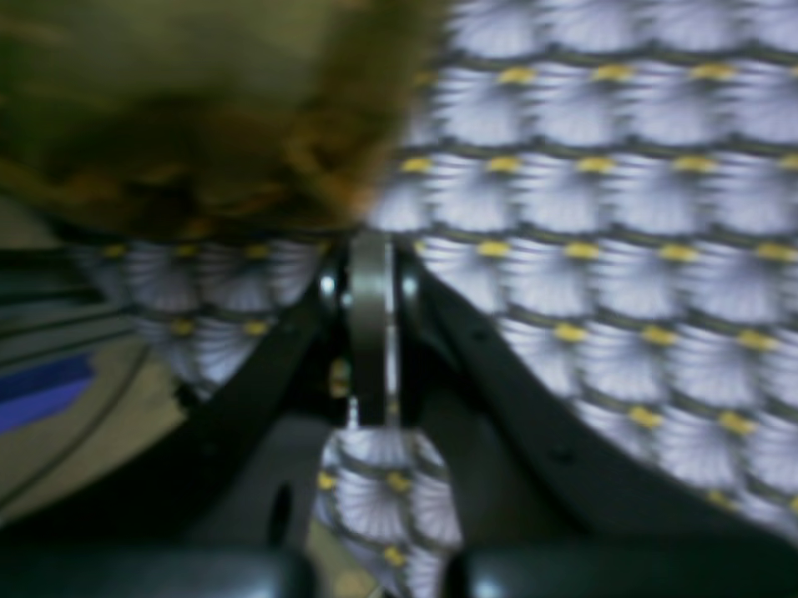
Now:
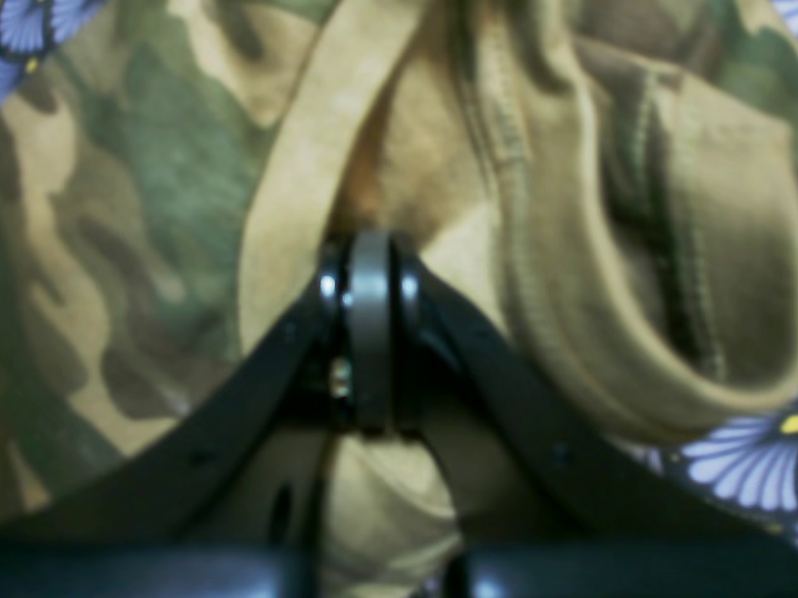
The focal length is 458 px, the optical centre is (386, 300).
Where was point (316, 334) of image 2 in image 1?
on the gripper
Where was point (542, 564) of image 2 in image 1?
on the gripper
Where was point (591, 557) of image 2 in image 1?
on the gripper
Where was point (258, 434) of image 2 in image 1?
on the gripper
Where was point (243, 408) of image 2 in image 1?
on the gripper
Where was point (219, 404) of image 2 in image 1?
on the gripper
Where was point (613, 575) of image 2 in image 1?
on the gripper
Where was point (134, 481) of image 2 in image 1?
on the gripper
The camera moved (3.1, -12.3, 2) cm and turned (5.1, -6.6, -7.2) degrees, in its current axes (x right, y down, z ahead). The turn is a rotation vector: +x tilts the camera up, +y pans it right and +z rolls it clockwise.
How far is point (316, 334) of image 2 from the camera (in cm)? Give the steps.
Same point in image 1: it moves with the camera, so can't triangulate
Depth by eye ≈ 8.4 cm
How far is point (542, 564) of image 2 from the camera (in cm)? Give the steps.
Same point in image 1: it moves with the camera, so can't triangulate
Depth by eye ≈ 3.8 cm
